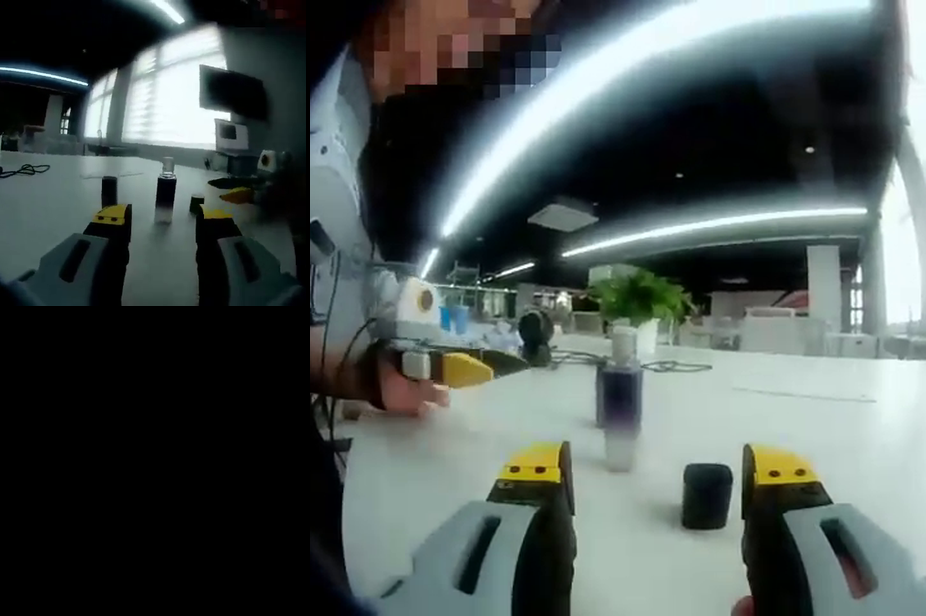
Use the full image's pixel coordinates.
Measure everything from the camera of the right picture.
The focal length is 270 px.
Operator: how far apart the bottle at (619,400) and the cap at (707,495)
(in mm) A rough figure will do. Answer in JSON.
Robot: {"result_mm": 99}
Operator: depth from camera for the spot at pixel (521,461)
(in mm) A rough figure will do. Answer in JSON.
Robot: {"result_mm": 83}
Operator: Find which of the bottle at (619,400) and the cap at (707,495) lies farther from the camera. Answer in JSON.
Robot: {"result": "bottle"}
